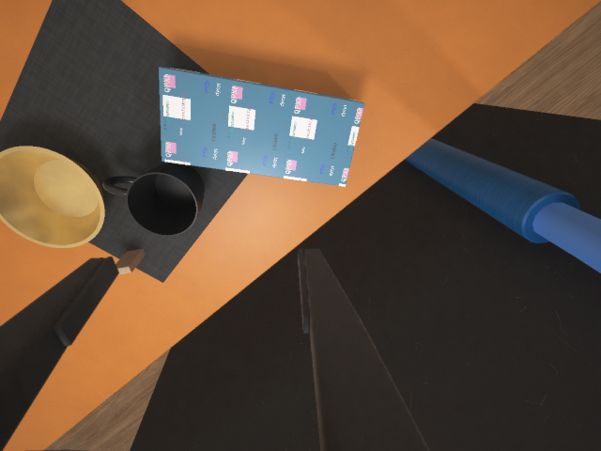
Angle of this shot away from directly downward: 26°
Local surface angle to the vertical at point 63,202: 90°
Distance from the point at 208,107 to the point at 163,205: 17.0cm
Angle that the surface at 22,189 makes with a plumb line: 29°
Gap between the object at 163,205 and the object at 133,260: 8.3cm
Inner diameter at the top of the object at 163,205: 8.1cm
